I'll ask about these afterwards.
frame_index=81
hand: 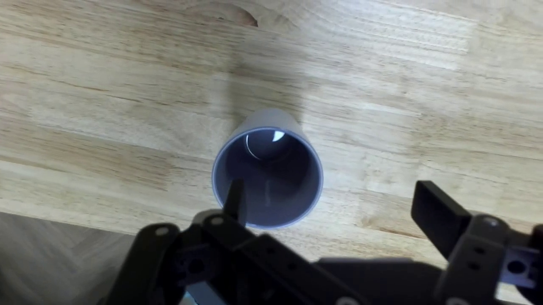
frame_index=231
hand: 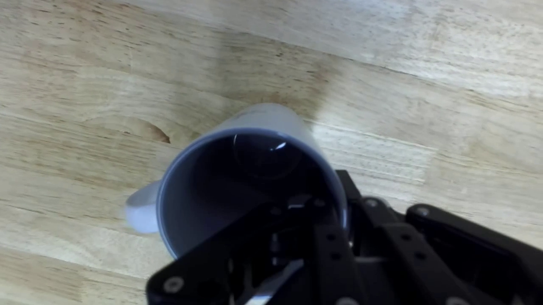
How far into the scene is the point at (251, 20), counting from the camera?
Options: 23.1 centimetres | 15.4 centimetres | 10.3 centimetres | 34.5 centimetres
23.1 centimetres
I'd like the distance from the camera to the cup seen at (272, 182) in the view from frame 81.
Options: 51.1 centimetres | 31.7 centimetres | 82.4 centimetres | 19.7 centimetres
31.7 centimetres
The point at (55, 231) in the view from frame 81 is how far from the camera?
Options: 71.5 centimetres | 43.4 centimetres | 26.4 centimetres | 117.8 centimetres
117.8 centimetres
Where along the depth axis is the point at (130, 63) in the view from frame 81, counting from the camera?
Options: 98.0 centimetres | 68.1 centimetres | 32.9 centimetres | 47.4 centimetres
32.9 centimetres
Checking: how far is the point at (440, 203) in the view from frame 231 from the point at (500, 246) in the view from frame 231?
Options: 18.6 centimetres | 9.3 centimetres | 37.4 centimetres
18.6 centimetres
